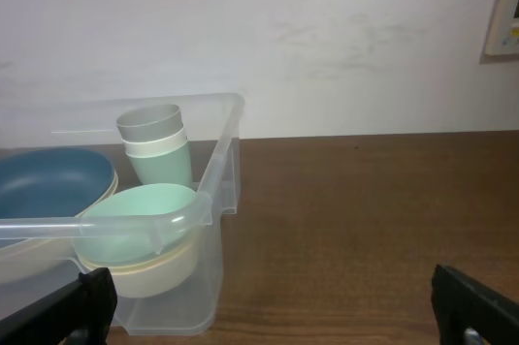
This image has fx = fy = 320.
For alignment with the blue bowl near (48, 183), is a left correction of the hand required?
yes
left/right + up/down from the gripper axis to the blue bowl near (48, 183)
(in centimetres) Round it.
To line the gripper up with the blue bowl near (48, 183) in its own frame, it should move 30 cm left and 12 cm down.
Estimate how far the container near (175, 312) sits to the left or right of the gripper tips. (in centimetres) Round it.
Lining my fingers up with the container near (175, 312) takes a sideways move of 8 cm left.
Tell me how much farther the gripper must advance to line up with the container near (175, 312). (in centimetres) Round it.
The approach depth from the fingertips to the container near (175, 312) is about 11 cm.
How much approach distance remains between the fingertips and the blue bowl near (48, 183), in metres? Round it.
The blue bowl near (48, 183) lies ahead of the gripper tips, along the gripper axis, by 0.31 m.
